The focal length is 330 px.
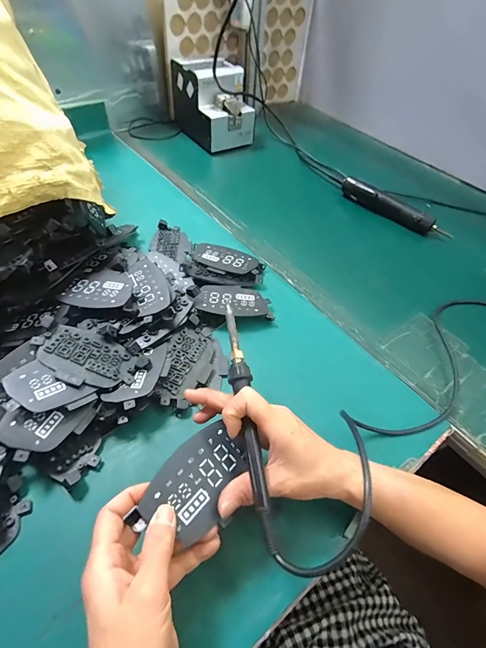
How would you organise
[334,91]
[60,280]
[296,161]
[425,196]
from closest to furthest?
[60,280]
[425,196]
[296,161]
[334,91]

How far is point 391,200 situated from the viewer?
2.150 ft

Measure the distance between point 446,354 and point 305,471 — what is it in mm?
309

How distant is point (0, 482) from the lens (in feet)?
1.015

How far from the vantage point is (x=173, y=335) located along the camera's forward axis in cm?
42.2

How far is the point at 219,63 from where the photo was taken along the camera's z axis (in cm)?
80.2

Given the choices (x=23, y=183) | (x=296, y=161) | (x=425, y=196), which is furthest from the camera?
(x=296, y=161)

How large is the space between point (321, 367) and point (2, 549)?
38.2 cm

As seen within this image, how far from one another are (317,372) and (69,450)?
0.308 meters

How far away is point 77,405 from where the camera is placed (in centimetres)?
32.8

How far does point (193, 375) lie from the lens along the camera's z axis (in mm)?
399

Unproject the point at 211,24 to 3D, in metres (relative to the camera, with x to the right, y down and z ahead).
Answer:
(-0.075, -0.716, 0.791)

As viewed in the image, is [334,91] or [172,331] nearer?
[172,331]

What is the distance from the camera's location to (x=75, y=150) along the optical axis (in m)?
0.435

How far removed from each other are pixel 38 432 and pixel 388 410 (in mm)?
394

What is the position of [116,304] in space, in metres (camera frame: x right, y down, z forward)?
(-0.151, -0.023, 0.395)

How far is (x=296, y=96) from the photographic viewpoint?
105.8cm

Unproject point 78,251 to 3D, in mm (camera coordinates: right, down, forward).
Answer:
(-222, -98, 447)

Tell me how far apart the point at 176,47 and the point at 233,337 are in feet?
2.698

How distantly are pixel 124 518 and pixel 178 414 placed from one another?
135 mm

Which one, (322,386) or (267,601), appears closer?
(267,601)

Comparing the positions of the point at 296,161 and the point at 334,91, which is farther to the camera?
the point at 334,91

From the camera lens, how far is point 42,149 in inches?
14.97
